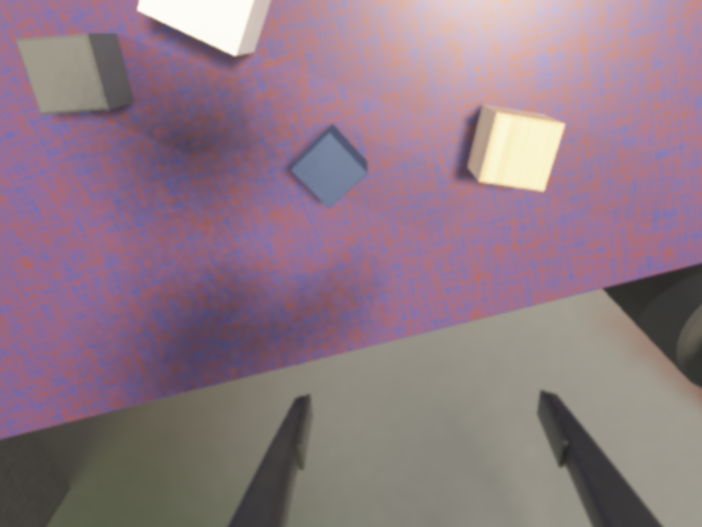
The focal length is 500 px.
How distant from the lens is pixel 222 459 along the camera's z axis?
1.55 metres

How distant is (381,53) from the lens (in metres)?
0.27

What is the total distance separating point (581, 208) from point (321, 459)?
4.639 ft

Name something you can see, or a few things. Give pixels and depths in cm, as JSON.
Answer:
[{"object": "block", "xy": [514, 147], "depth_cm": 25.6}, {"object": "cube", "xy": [331, 166], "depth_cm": 26.8}]

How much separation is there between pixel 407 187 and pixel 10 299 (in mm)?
269

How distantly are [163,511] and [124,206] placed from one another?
5.420 ft

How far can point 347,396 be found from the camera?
1.44 m

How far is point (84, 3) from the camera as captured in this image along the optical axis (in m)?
0.27

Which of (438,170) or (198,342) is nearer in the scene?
(438,170)

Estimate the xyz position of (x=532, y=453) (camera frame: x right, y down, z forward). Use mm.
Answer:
(560, 586, 1524)

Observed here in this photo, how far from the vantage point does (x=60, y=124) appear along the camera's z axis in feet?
0.95

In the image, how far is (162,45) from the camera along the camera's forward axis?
273mm

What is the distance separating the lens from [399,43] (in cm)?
27.0

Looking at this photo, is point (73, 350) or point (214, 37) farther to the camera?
point (73, 350)

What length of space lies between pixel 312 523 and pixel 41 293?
1575 mm

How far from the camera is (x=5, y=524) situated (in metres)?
1.36

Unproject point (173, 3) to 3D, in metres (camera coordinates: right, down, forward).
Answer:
(-0.077, -0.113, 0.225)

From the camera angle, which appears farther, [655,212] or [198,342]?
[198,342]
